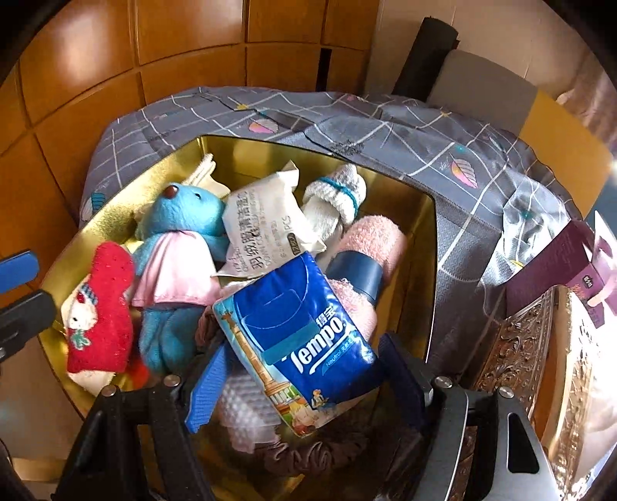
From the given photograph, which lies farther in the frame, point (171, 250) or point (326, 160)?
point (326, 160)

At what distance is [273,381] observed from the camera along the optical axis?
3.61 inches

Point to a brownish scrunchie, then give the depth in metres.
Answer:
(309,451), 0.098 metres

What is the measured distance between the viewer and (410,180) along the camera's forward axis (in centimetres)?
28.0

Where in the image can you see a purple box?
[555,266]

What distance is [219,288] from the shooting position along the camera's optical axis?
0.163 meters

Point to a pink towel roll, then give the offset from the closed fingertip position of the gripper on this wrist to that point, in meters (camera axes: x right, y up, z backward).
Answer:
(370,247), offset (0.045, 0.053, -0.037)

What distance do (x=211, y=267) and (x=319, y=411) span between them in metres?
0.126

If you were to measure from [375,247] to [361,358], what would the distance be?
0.092m

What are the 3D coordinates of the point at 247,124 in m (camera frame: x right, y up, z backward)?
(-0.110, 0.270, -0.373)

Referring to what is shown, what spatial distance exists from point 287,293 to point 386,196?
6.38 inches

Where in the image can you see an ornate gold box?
(528, 370)

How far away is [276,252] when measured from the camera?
0.163 metres

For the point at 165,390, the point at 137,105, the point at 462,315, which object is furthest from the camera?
the point at 137,105

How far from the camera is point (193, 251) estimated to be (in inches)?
6.09

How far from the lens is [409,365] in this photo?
3.21 inches

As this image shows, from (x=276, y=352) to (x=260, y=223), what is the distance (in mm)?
98

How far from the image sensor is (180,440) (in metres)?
0.045

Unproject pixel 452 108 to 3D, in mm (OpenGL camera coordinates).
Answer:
(546, 604, -608)

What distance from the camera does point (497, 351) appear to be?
4.80 inches

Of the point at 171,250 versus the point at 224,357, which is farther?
the point at 171,250
